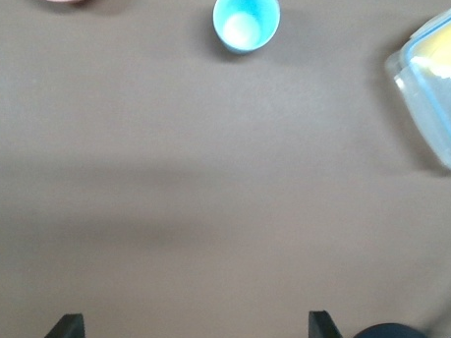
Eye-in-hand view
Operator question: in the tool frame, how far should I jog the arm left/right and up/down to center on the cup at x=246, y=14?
right: 4.5 centimeters / up: 23.9 centimeters
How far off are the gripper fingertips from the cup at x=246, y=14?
44.8 centimeters
